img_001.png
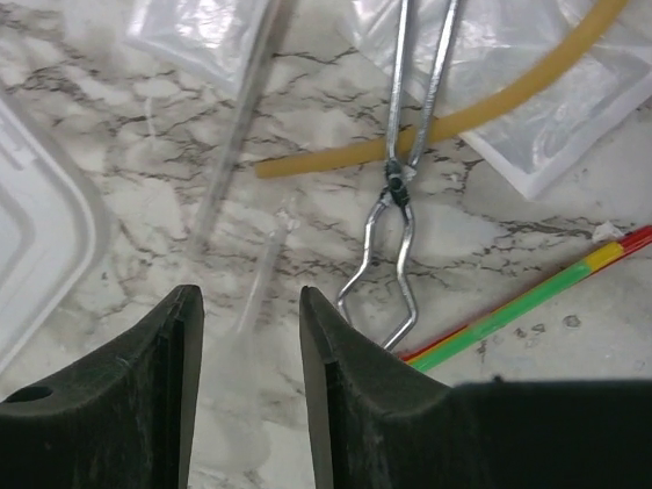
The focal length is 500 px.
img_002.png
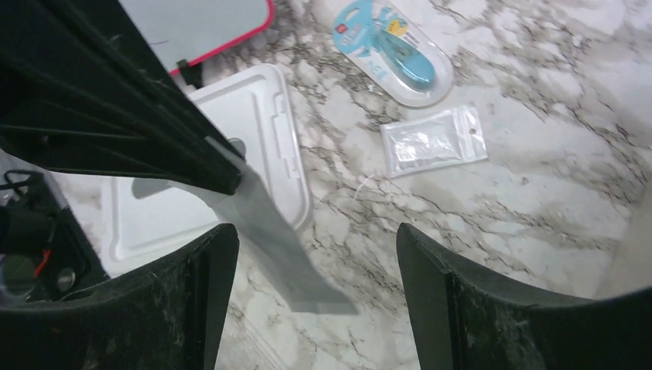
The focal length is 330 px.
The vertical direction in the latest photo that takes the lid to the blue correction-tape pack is up.
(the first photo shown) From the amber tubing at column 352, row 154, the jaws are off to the left as seen in the photo.
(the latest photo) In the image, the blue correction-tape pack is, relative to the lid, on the right.
